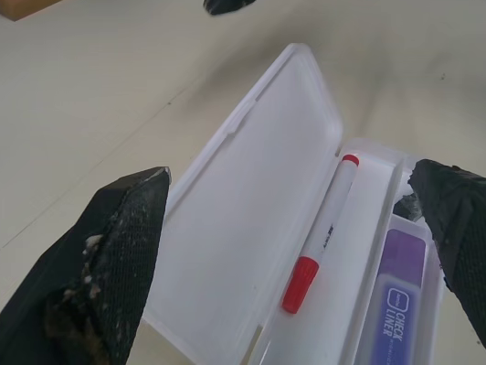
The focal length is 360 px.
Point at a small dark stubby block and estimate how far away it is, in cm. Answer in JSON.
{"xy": [84, 277], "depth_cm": 5.7}
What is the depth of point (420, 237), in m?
0.240
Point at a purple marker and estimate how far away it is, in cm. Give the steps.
Location: (388, 333)
Edge pixels: (371, 296), (418, 307)
Size in pixels = sqrt((418 - 371)^2 + (307 - 296)^2) = 48 px
True size: about 2.6 cm
Distance = focal length * true size / size in pixels = 360 * 2.6 / 48 = 19.5 cm
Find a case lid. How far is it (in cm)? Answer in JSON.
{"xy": [226, 289], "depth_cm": 18.7}
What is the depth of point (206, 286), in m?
0.176
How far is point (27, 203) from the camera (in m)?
0.249
